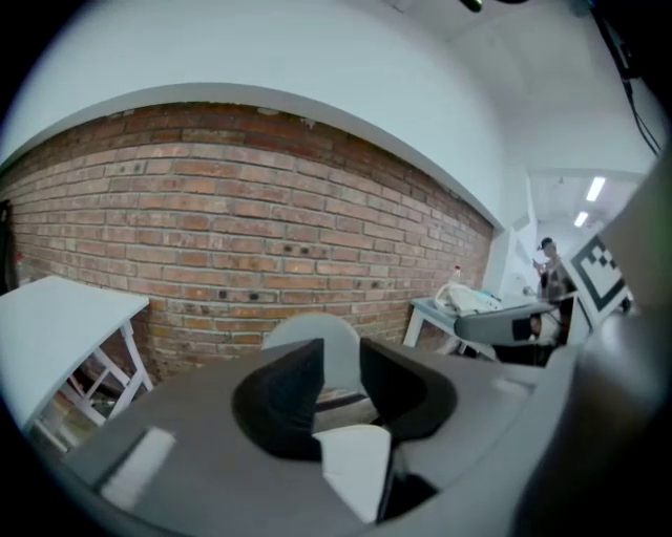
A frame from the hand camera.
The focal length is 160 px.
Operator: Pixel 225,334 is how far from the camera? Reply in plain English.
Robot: From where the picture was taken, pixel 225,334 is about 49 centimetres away.
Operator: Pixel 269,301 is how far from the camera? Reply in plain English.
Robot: From where the picture was taken, pixel 269,301 is about 54 centimetres away.
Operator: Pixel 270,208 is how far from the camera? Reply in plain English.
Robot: From where the picture was taken, pixel 270,208 is about 48 centimetres away.
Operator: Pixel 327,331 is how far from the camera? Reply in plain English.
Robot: From where the picture was taken, pixel 327,331 is about 46 centimetres away.
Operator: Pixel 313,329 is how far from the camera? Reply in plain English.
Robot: From where the picture was taken, pixel 313,329 is about 44 centimetres away.
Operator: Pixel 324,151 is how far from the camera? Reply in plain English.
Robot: From where the picture was taken, pixel 324,151 is about 51 centimetres away.
